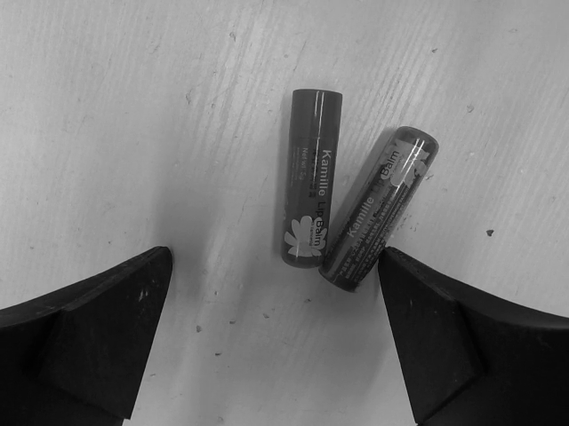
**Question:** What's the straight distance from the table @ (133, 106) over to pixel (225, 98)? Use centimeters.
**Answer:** 3.7 cm

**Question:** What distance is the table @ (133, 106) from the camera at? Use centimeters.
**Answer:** 13.7 cm

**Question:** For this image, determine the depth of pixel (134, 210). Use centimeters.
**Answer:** 14.6 cm

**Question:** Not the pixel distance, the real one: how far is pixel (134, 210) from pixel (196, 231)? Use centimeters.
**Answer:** 2.7 cm

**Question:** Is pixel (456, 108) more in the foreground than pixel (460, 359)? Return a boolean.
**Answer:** false

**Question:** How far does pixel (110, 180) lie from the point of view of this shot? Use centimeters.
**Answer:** 14.3 cm

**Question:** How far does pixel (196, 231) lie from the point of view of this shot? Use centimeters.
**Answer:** 14.9 cm

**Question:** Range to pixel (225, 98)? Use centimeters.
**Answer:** 13.8 cm

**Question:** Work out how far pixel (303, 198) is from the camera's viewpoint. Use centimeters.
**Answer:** 13.1 cm

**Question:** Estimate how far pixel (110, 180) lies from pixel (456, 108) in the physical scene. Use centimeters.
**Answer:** 14.6 cm

